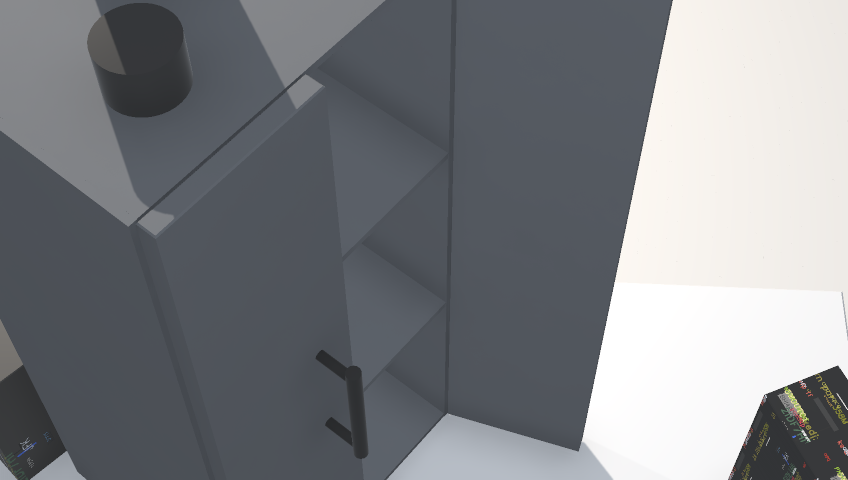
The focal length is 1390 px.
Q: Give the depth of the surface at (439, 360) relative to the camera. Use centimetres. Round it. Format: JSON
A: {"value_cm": 119}
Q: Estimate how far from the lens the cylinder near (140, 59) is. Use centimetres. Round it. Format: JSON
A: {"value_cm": 69}
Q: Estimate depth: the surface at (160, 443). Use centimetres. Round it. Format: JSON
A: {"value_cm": 95}
